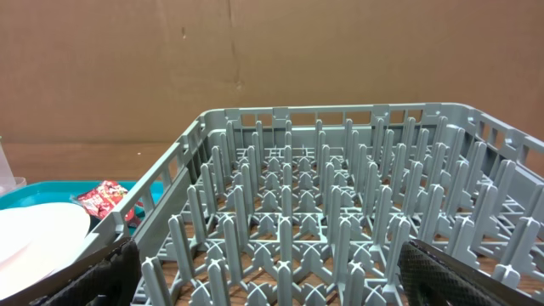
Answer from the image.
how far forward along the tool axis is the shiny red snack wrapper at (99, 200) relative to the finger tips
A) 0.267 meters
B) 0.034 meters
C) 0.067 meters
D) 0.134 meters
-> A
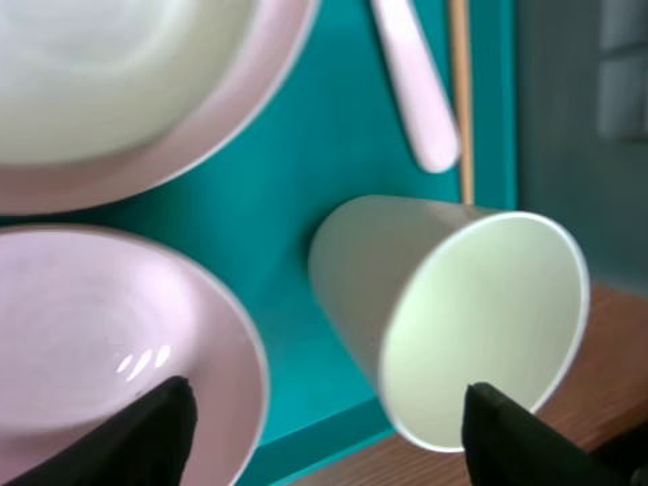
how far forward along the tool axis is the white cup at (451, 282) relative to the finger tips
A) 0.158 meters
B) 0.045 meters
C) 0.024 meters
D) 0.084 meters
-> D
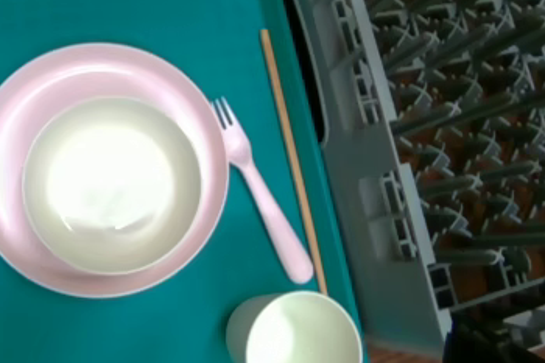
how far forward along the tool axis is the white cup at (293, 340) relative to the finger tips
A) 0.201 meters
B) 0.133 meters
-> A
